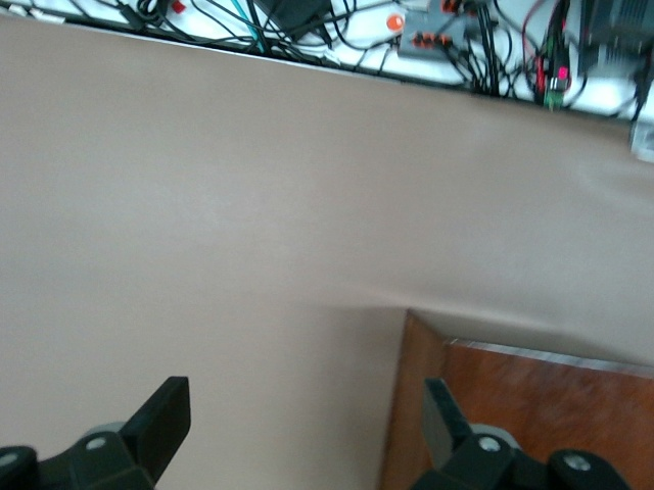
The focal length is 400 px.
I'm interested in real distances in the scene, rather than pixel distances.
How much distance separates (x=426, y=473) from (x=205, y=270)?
58.8cm

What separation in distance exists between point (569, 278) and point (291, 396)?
0.483 meters

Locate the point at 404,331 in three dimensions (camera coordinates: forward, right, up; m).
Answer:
(0.625, 0.117, -0.129)

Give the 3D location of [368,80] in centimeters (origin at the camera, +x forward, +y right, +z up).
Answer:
(63.1, 6.1, 27.1)

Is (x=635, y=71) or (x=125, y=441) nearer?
(x=125, y=441)

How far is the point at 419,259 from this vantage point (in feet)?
2.067

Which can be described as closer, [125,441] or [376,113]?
[125,441]

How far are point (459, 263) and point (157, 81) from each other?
1.853 ft

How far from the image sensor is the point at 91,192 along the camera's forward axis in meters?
0.632

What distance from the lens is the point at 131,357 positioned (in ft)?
2.078

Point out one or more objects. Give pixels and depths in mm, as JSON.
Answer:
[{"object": "box", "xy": [531, 420], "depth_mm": 420}]

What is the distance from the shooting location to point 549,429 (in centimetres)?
42.0

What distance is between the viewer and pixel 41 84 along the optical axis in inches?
24.88

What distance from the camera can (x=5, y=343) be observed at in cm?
63.4

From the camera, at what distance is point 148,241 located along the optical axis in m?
0.632

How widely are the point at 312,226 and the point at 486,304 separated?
305 mm

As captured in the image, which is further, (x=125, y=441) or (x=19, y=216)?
(x=19, y=216)

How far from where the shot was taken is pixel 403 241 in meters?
0.630
